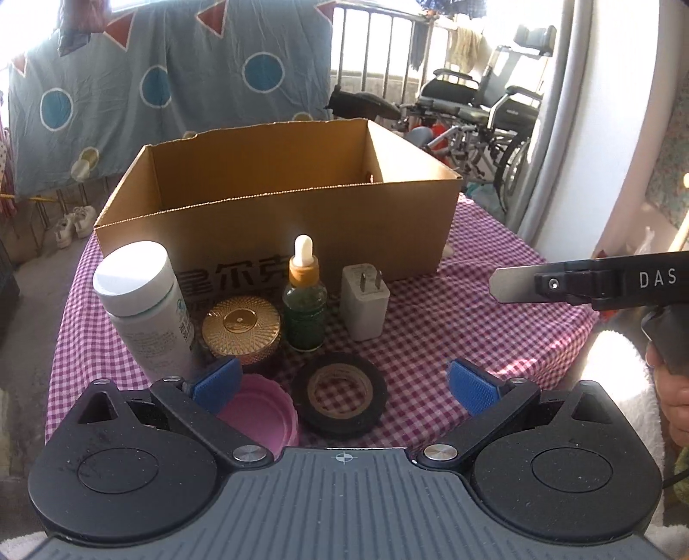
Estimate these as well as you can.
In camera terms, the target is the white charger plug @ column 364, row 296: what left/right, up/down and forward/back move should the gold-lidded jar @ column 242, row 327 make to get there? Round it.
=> Right by 3 inches / up by 1 inch / forward by 1 inch
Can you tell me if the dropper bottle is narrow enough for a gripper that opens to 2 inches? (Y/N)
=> Y
